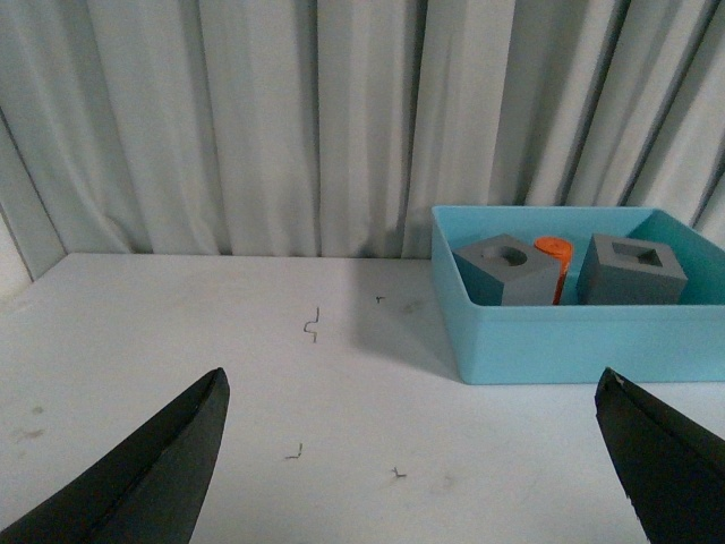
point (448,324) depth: 525 millimetres
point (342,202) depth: 627 millimetres
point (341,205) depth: 632 millimetres
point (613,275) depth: 511 millimetres
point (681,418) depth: 82 millimetres
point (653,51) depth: 517 millimetres
